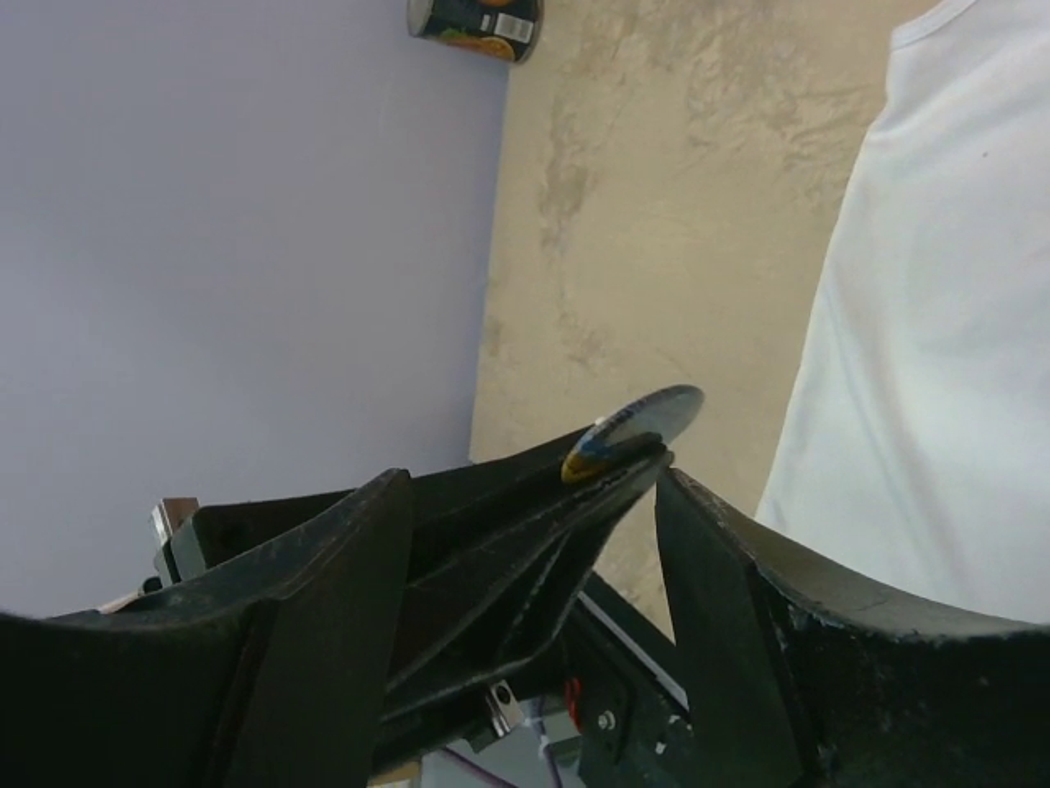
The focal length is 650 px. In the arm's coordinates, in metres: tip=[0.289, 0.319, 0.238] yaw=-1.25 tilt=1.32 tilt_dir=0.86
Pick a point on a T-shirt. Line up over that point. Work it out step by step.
T-shirt: pixel (909, 475)
Spot straight below the gripper: (1036, 478)
Error right in the picture ≈ -0.051 m
Error up in the picture ≈ 0.001 m
Picture right, in the arm's axes = (cos(yaw), sin(yaw)) = (cos(-1.25), sin(-1.25)) = (0.315, -0.949)
Picture up, in the arm's axes = (-sin(yaw), cos(yaw)) = (0.949, 0.315)
Move = error right × picture right + error up × picture up = -0.051 × (0.315, -0.949) + 0.001 × (0.949, 0.315) = (-0.015, 0.049) m
New position = tip + move = (0.289, 0.319) + (-0.015, 0.049) = (0.274, 0.368) m
Length of the move = √((-0.015)² + 0.049²) = 0.051 m
Lined up before the move (within 0.02 m)? 0.051 ≥ 0.02, so no
